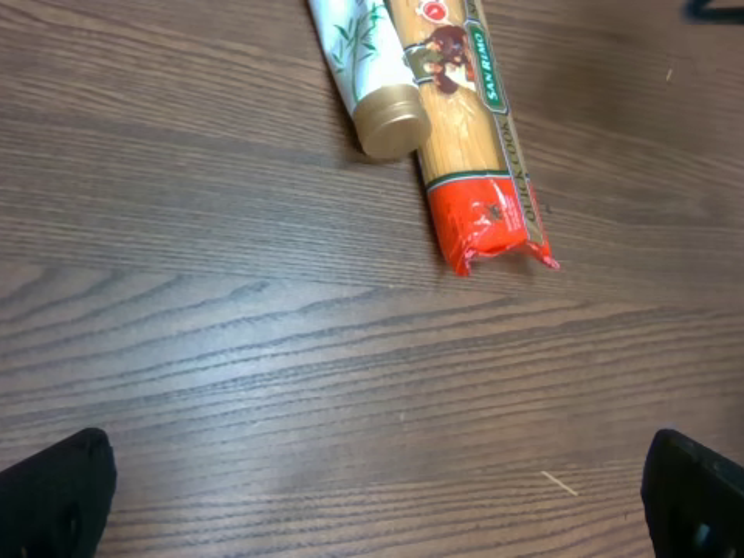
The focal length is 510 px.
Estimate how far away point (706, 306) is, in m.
0.448
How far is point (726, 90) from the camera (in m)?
0.550
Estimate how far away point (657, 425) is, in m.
0.392
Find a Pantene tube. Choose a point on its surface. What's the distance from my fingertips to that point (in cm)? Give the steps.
Where the fingertips would meet: at (366, 458), depth ≈ 9.5 cm
Pantene tube: at (360, 41), depth ≈ 33.2 cm
Forward = object depth - fingertip depth = 33.2 - 9.5 = 23.7 cm
Right of the fingertips ≈ -0.6 cm
Down from the fingertips ≈ -19.3 cm
Distance = sqrt(forward^2 + right^2 + down^2) = sqrt(23.7^2 + (-0.6)^2 + (-19.3)^2) = 30.6 cm
